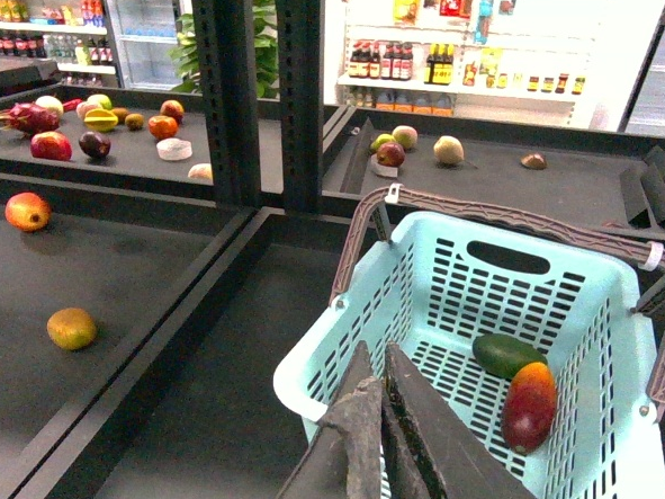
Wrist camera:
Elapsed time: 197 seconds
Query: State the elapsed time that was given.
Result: The elapsed time is 197 seconds.
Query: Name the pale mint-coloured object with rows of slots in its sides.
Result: A plastic basket
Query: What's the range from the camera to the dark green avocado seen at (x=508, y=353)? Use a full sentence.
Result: From the look of it, the dark green avocado seen at (x=508, y=353) is 588mm from the camera.
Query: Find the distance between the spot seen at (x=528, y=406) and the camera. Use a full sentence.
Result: Relative to the camera, the spot seen at (x=528, y=406) sits at a depth of 506mm.
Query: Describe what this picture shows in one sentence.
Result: A gripper reaches toward a pale slotted basket holding two pieces of produce, with more fruit on dark display counters and stocked store shelves behind.
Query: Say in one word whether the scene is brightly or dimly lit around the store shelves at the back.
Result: Brightly
